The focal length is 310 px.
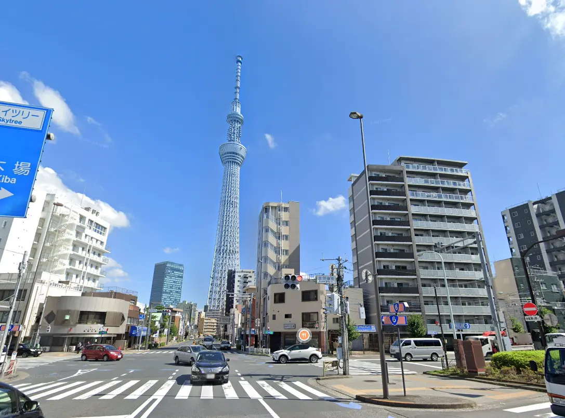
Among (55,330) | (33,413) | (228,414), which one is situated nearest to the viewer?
(33,413)

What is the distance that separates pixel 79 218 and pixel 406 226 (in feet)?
203

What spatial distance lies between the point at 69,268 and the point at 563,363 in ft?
224

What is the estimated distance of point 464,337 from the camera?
49812 millimetres

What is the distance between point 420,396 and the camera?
11594 millimetres

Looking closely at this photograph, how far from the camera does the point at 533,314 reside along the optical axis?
14984mm

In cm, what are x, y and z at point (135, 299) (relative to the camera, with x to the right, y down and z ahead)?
(-2892, 1778, 6150)

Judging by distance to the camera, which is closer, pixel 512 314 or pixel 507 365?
pixel 507 365

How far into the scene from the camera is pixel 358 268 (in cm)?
5756

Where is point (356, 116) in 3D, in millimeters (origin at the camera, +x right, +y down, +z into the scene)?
(3459, -4305, 14555)

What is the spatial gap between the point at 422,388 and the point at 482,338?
25.1 metres

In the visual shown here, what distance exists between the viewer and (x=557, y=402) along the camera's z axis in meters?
7.93

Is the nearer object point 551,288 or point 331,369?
point 331,369

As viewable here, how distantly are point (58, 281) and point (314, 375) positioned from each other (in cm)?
5174

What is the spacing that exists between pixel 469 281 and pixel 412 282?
981cm

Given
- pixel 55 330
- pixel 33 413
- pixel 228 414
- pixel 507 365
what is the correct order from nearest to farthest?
pixel 33 413, pixel 228 414, pixel 507 365, pixel 55 330

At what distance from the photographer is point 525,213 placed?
69.3m

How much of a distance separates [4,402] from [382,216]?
5572 centimetres

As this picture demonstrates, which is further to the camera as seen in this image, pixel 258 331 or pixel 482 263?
pixel 258 331

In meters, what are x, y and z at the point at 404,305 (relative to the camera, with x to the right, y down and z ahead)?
(5.01, 3.94, 12.82)

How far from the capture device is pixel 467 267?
5334 cm

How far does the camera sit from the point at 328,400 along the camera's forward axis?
11688 mm

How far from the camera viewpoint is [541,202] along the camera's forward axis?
67125mm
